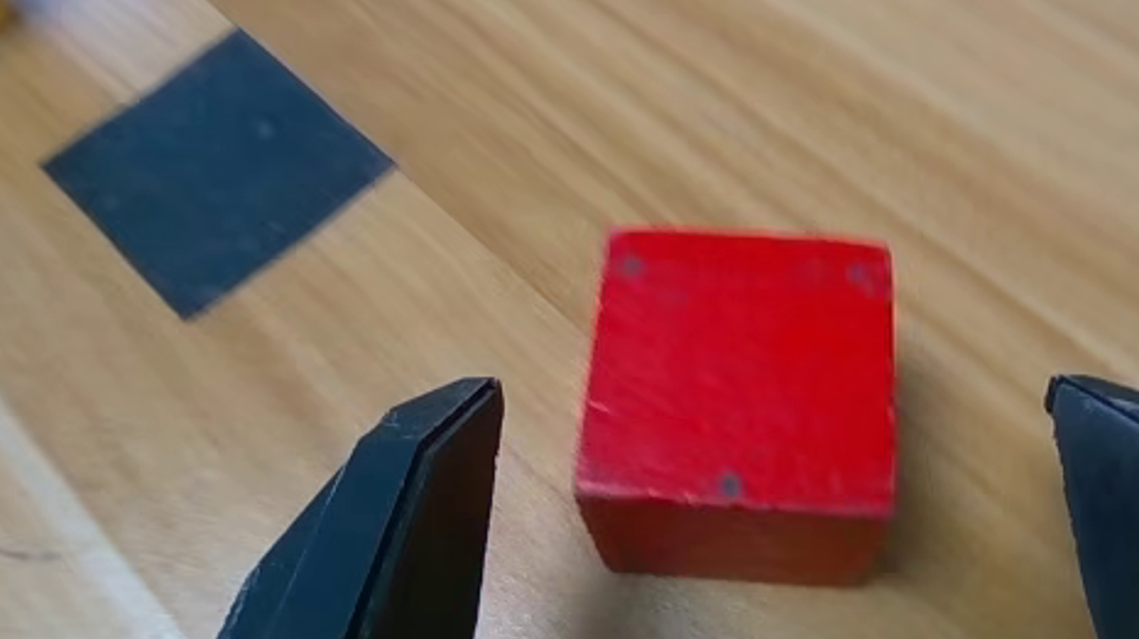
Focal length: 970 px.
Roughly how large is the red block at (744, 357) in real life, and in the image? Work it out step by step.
Actual size ≈ 5.0 cm
Edges: (730, 578), (752, 234)
Size in the image = √((752 − 730)² + (578 − 234)²) = 345 px
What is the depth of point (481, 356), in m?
0.17
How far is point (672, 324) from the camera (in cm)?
12.3
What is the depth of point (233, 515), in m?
0.15
